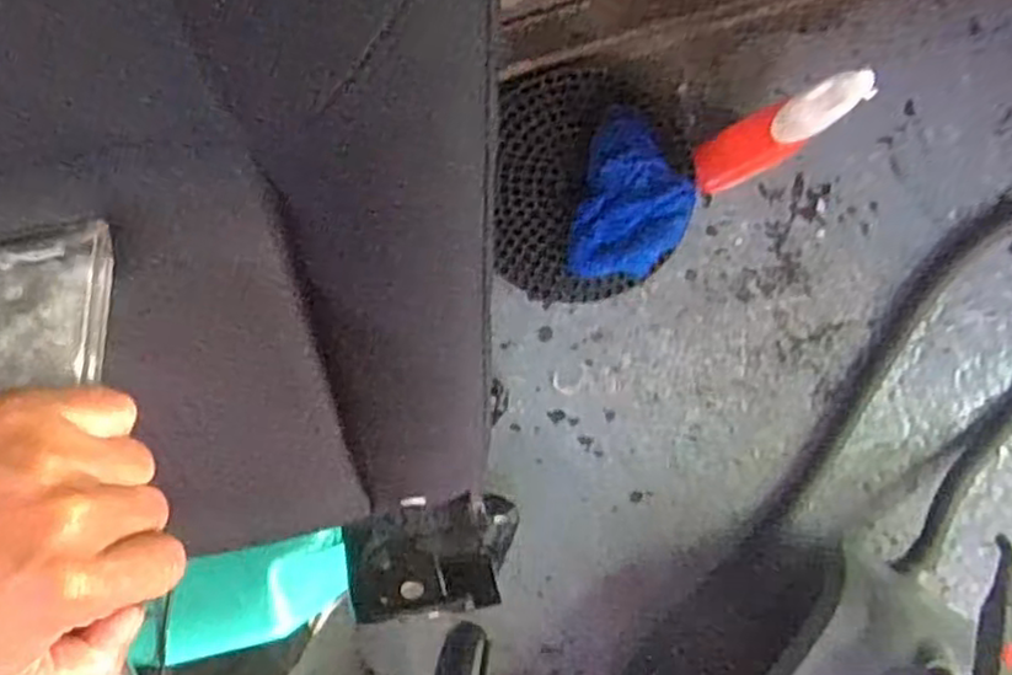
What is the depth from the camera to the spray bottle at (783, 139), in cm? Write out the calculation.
Opposite edges: (694, 174), (875, 84)
Physical size across the line of sight ≈ 20.6 cm
Size in pixels = √((875 - 694)² + (174 - 84)²) = 202 px
Focal length ≈ 850 px
Distance from the camera = focal length × physical size / size in pixels = 850 × 20.6 / 202 = 86.7 cm
